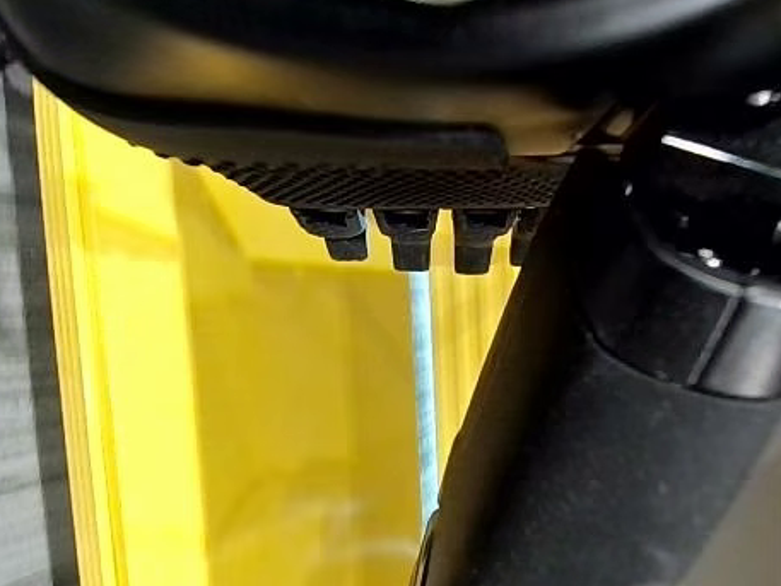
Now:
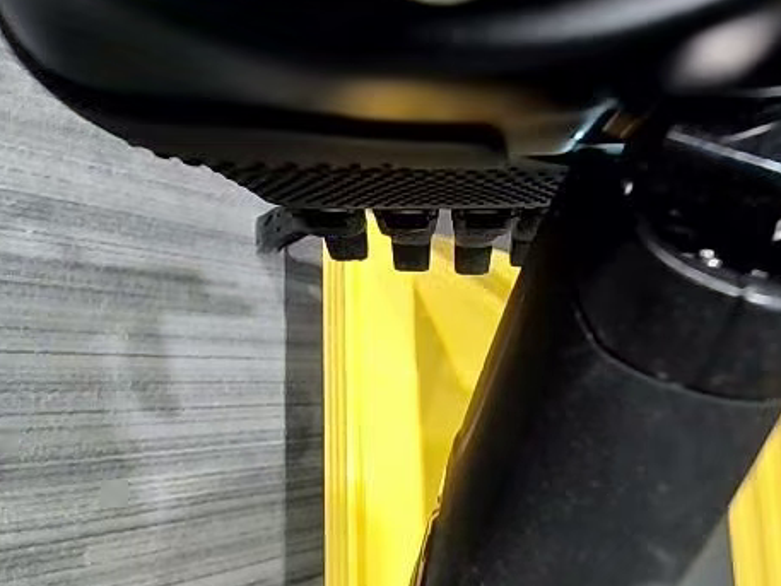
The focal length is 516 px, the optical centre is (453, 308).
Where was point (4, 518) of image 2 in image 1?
out of view
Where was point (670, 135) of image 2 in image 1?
on the gripper
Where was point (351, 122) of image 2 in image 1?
on the gripper
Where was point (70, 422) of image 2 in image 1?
out of view
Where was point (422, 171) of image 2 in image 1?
on the gripper
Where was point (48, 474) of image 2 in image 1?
out of view
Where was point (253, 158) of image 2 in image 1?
on the gripper
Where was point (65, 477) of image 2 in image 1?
out of view
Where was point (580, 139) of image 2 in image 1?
on the gripper
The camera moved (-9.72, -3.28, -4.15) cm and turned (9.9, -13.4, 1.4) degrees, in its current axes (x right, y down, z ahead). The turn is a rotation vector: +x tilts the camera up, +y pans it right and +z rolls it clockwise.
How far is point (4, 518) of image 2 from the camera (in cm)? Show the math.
In image 1: out of view, so can't triangulate
Depth by eye ≈ 46.8 cm
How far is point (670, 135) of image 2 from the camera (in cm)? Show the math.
In image 1: it moves with the camera, so can't triangulate
Depth by eye ≈ 5.7 cm
